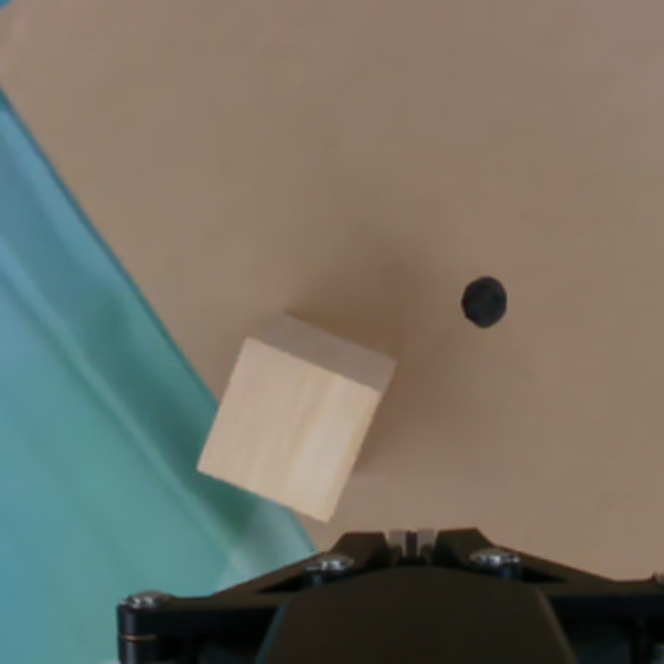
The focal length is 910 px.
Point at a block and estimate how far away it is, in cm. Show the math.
Location: (310, 379)
Edge pixels: (261, 494), (328, 332)
Size in pixels = sqrt((328 - 261)^2 + (494 - 332)^2) = 175 px
Physical size ≈ 7.6 cm
Depth = focal length * physical size / size in pixels = 910 * 7.6 / 175 = 39.5 cm
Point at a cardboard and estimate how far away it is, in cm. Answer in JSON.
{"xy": [351, 121], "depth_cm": 39.9}
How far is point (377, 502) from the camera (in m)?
0.426
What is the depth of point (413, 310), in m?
0.410
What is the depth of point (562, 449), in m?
0.414
